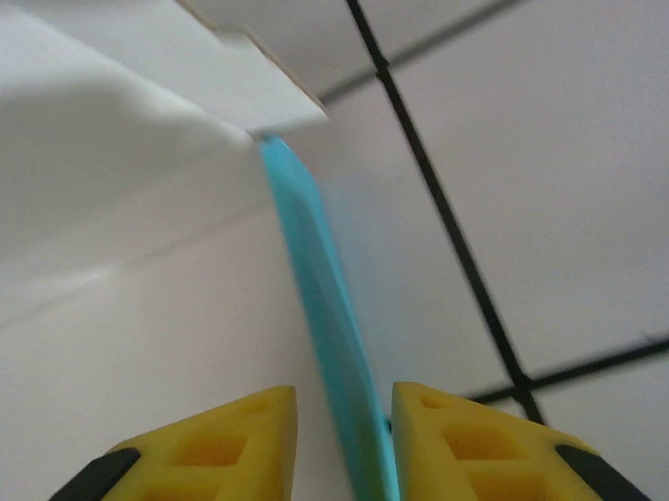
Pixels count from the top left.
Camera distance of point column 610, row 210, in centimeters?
It's 9.8 centimeters away.
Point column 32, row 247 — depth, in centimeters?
Point column 32, row 247 sits about 17.5 centimeters away.
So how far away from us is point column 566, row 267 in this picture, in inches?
Maybe 3.9 inches.
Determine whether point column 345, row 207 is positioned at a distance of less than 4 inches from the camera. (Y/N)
N
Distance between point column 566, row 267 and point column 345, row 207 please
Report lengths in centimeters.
They're about 6.1 centimeters apart.
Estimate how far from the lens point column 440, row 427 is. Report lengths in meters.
It's 0.070 meters away.
